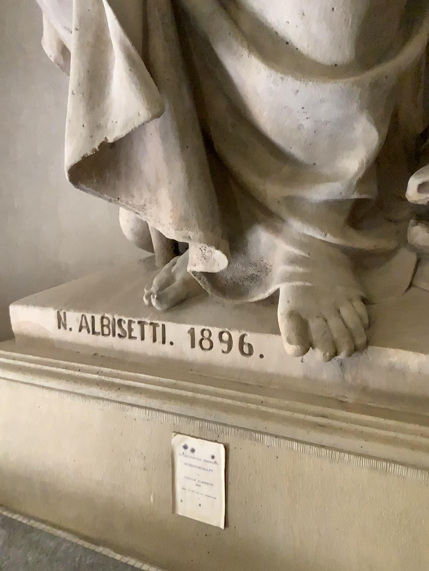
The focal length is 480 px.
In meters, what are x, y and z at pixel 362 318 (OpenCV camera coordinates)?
(0.32, 0.08, 1.05)

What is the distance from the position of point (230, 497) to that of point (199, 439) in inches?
5.9

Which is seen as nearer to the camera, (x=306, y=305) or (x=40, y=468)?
(x=306, y=305)

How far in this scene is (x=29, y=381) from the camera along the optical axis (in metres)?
1.38

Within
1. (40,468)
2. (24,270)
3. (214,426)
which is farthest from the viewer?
(24,270)

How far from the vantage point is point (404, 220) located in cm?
119

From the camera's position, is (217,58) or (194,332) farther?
(194,332)

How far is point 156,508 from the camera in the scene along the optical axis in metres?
1.21

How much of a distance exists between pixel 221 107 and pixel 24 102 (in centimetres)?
145

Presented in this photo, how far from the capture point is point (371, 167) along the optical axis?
1.06 metres

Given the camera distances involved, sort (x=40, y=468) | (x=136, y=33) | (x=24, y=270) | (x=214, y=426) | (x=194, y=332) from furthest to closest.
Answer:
(x=24, y=270) > (x=40, y=468) > (x=194, y=332) > (x=214, y=426) > (x=136, y=33)

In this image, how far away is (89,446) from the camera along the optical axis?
129 cm

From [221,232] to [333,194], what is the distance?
260mm

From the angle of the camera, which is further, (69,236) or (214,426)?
(69,236)

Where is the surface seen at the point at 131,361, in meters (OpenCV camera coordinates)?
(-0.23, 0.21, 1.29)

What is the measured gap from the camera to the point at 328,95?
91 cm

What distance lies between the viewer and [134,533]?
1.26 m

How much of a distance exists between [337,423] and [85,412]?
2.21 feet

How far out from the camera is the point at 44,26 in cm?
126

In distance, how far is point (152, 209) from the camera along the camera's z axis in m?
1.11

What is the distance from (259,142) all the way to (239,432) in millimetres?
667

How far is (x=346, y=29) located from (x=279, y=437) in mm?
817

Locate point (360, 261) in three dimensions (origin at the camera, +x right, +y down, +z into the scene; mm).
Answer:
(358, -57, 1188)
